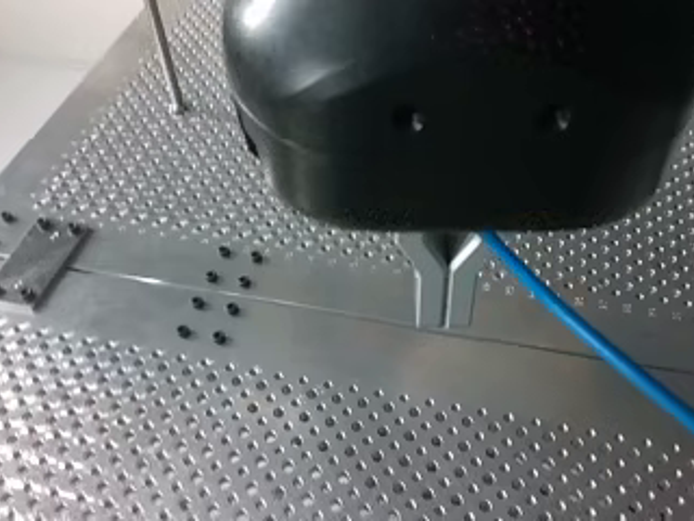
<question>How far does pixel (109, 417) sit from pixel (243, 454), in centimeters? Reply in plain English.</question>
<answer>distance from pixel (243, 454) to pixel (109, 417) is roughly 11 centimeters</answer>
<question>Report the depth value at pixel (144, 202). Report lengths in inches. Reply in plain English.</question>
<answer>Looking through the camera, pixel (144, 202) is about 26 inches away.</answer>
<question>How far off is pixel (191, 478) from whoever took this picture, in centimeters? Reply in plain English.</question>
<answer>Measured from the camera, pixel (191, 478) is 47 centimeters away.</answer>
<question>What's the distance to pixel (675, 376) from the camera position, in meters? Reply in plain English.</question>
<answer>From the lens, pixel (675, 376) is about 0.50 meters away.</answer>
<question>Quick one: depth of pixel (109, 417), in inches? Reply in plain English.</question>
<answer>Along the camera's viewing axis, pixel (109, 417) is 20 inches out.</answer>
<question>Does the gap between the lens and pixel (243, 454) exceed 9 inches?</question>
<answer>yep</answer>
